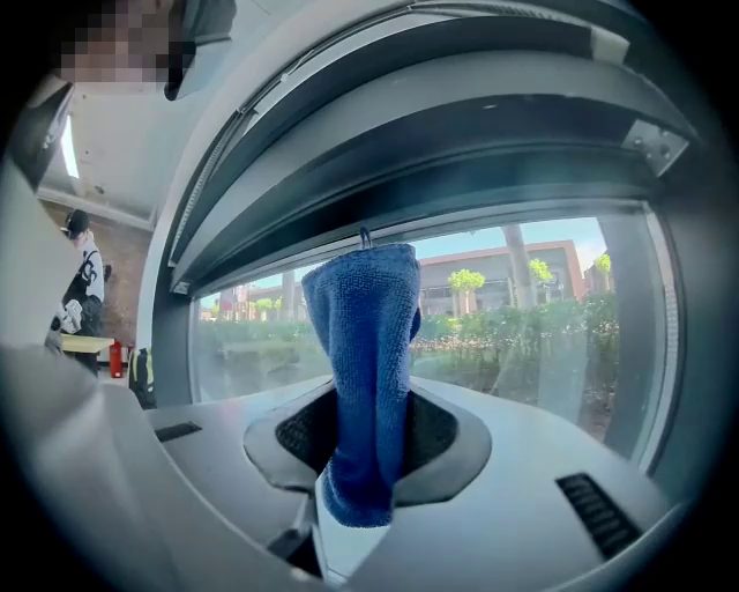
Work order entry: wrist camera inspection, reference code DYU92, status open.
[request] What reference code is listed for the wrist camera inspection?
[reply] The reference code is DYU92.
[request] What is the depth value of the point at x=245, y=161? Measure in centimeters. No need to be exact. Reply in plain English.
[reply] In camera coordinates, the point at x=245, y=161 has a depth of 13cm.
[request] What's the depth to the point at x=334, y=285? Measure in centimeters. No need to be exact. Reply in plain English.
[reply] The image puts the point at x=334, y=285 at a depth of 9cm.
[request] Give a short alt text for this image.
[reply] Fisheye view of a blue towel by a window
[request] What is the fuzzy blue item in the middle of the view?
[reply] A towel
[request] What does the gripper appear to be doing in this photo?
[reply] Handling a hanging towel
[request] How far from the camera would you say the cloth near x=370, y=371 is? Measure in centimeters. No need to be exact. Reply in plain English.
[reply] The cloth near x=370, y=371 is at a depth of 8cm.
